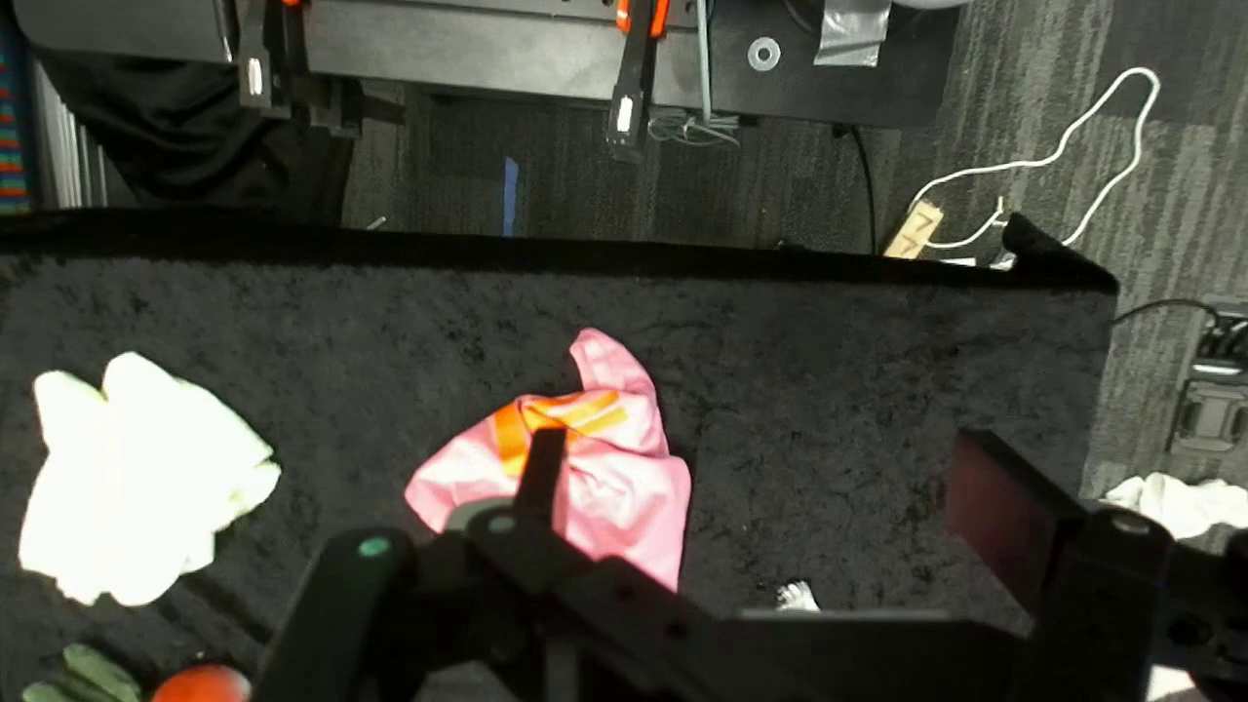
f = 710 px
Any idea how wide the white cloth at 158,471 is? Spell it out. Seven inches.
